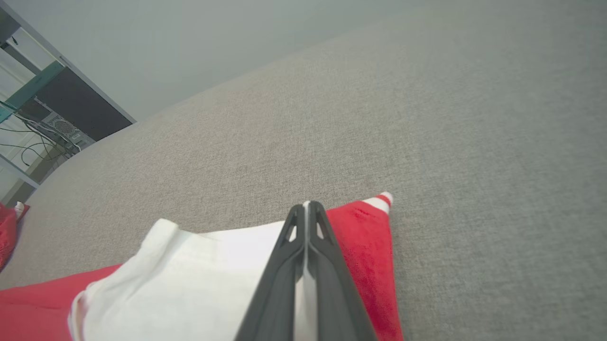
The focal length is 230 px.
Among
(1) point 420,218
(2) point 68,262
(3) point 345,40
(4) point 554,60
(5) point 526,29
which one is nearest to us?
(1) point 420,218

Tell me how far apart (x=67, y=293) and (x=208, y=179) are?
0.155 meters

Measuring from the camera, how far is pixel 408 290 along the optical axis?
11.0 cm

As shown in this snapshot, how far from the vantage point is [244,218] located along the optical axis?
0.168 meters

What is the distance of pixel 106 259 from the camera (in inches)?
8.07

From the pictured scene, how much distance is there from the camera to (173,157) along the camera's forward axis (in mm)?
263

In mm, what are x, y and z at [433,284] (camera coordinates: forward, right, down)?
(108, 61, 45)

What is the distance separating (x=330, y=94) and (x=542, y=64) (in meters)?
0.155

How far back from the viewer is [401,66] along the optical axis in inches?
8.06

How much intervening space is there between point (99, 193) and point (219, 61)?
0.493 metres

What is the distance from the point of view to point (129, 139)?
368 millimetres

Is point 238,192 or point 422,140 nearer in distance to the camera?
point 422,140

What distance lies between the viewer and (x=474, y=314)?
9.7 cm

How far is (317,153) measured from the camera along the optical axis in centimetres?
17.7

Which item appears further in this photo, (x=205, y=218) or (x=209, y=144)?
(x=209, y=144)

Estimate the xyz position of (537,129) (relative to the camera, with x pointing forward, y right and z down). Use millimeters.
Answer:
(129, 135, -34)

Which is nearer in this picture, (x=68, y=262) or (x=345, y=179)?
(x=345, y=179)

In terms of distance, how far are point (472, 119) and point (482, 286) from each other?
0.339 ft

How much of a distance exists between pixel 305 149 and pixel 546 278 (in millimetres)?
153

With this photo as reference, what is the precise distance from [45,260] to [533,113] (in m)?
0.463

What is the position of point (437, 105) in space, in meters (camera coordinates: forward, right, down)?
(0.163, 0.095, -0.059)

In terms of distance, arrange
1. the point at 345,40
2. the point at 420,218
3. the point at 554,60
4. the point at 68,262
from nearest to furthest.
the point at 420,218
the point at 554,60
the point at 68,262
the point at 345,40

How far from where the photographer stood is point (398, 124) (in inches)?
6.52
